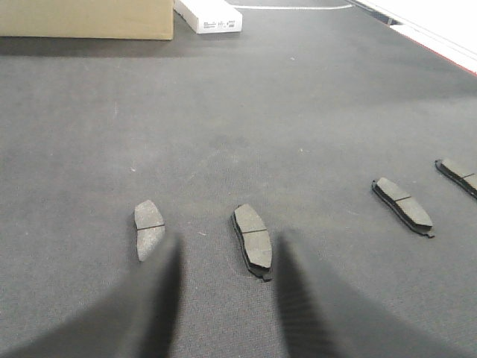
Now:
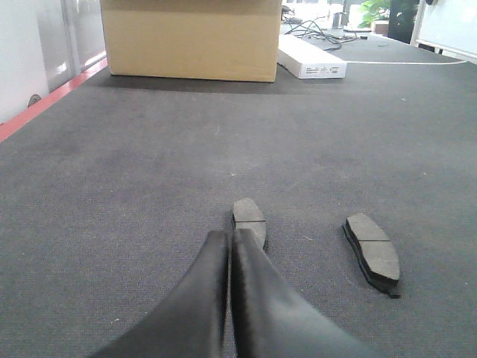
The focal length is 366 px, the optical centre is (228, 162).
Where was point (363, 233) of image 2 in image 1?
[246, 225]
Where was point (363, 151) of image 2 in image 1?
[253, 129]
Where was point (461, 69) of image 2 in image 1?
[347, 16]
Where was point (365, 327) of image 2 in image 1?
[243, 312]
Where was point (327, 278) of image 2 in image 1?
[216, 272]
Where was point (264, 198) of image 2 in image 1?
[163, 194]
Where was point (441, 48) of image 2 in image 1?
out of view
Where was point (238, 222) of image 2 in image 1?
[139, 230]
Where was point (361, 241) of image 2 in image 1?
[244, 233]
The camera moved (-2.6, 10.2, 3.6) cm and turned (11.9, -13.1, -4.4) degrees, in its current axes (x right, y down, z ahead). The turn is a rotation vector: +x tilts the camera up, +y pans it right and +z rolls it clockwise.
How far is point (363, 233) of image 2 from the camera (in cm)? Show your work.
Same point in image 1: (246, 225)
Lens distortion: small
Corrected for the turn = (246, 225) rotated by (-11.9, 13.1, 4.4) degrees = (328, 317)
Shift in y = 317 - 233 = 84 px
Pixels from centre = 317 - 162 = 155 px
Depth = (focal length × move down - pixels from centre × move ahead) / shift = (366 × 10.2 - 155 × 3.6) / 84 = (3733.2 - 558) / 84 = 3175.2 / 84 = 37.8 cm
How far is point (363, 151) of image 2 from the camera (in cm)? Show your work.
Same point in image 1: (253, 129)
Lens distortion: small
Corrected for the turn = (253, 129) rotated by (-11.9, 13.1, 4.4) degrees = (340, 211)
Shift in y = 211 - 151 = 60 px
Pixels from centre = 211 - 162 = 49 px
Depth = (focal length × move down - pixels from centre × move ahead) / shift = (366 × 10.2 - 49 × 3.6) / 60 = (3733.2 - 176.4) / 60 = 3556.8 / 60 = 59.3 cm
